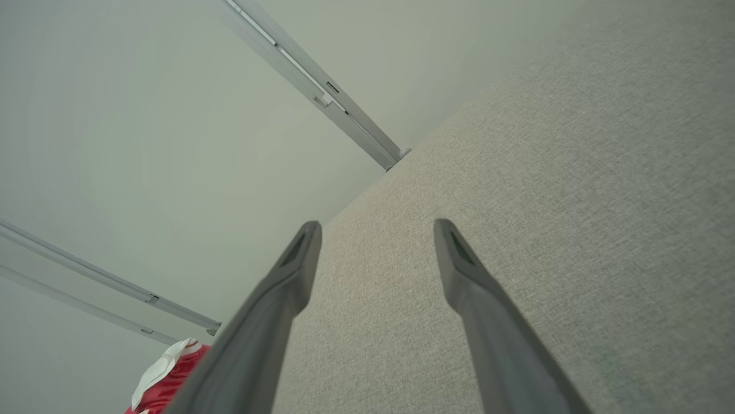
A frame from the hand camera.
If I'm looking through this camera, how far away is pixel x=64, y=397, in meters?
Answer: 0.725 m
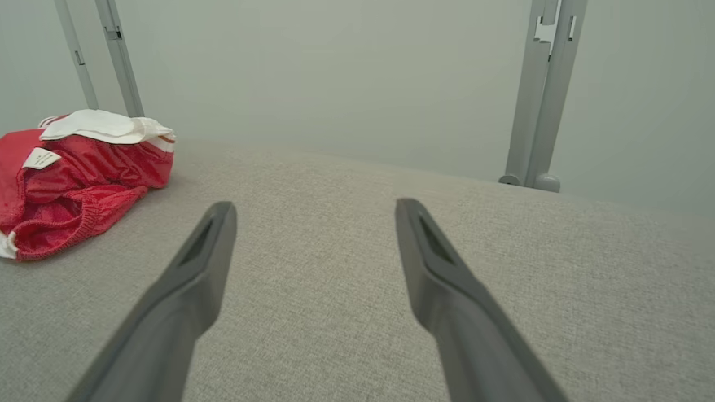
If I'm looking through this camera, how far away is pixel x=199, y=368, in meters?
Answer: 0.248 m
